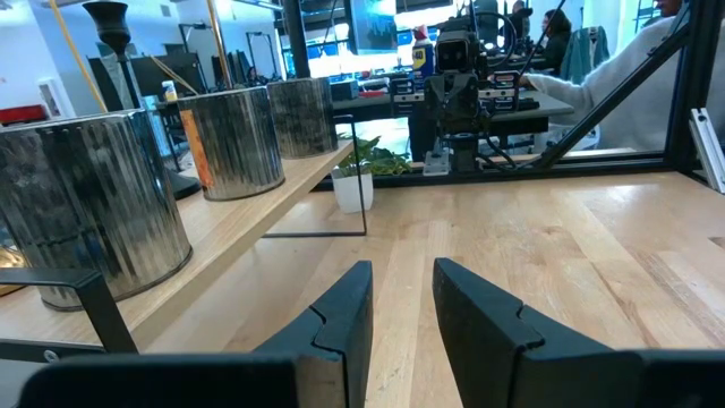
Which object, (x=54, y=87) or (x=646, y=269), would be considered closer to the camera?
(x=646, y=269)

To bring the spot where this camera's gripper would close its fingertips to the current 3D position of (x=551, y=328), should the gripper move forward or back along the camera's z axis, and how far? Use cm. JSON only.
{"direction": "back", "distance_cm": 4.5}

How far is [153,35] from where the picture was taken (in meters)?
4.961

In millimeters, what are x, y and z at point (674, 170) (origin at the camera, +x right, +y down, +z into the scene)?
(544, -66, 638)

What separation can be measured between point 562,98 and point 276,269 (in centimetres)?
91.4

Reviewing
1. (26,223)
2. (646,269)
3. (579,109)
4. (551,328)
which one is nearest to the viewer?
(551,328)

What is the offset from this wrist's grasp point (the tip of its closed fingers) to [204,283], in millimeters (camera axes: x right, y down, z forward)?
(-101, 24, 97)

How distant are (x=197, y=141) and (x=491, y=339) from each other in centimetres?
30.0

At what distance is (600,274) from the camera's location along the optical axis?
0.394m

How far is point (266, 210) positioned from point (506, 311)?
240 mm

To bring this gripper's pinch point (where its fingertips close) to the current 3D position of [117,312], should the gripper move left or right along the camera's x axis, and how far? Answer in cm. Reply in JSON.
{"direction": "left", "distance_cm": 11.5}

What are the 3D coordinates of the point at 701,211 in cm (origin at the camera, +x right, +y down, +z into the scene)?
(45.7, 0.4, 49.3)

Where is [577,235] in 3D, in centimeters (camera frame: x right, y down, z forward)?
(27.9, 3.5, 48.0)

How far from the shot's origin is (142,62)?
4315 millimetres

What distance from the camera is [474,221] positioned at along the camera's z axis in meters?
0.558

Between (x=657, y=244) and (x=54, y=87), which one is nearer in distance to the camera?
(x=657, y=244)

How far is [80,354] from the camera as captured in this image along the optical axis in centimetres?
16.0

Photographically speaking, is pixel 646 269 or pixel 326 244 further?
pixel 326 244

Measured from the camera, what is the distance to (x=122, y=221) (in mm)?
181

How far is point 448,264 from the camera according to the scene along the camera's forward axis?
101mm

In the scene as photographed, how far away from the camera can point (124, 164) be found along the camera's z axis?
179 millimetres

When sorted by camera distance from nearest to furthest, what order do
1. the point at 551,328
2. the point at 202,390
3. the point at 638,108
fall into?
the point at 202,390 < the point at 551,328 < the point at 638,108

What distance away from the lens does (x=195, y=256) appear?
8.93 inches

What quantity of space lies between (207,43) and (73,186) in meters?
5.917

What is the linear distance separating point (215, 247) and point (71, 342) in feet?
0.287

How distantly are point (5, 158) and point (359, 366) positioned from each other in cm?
18.6

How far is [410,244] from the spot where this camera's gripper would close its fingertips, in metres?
0.414
